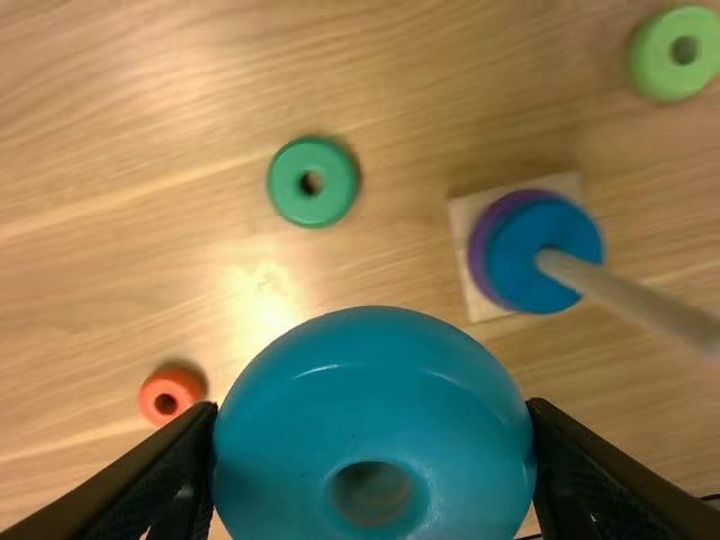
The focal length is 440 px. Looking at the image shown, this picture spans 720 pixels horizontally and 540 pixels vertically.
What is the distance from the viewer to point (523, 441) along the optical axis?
0.252 ft

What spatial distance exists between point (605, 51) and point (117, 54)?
1.023ft

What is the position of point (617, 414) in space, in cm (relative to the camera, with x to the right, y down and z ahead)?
(19.3, 11.2, 33.2)

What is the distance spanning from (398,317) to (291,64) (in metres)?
0.248

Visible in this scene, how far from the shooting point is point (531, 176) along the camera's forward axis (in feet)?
0.967

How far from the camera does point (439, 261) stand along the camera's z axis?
12.11 inches

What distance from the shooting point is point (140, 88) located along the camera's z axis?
0.929 ft

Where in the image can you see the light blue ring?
(371,350)

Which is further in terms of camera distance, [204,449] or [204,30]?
[204,30]

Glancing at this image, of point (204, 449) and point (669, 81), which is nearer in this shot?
point (204, 449)

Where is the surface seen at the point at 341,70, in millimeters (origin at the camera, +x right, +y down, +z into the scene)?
(-14, -126, 281)

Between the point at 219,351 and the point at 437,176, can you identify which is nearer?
the point at 437,176

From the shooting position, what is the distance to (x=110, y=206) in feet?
0.985

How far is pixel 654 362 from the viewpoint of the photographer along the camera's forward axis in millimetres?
323

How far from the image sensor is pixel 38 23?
0.901ft

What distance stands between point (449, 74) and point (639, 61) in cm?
11.4

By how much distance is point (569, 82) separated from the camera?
0.282m

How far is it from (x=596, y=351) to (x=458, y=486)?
0.956 feet
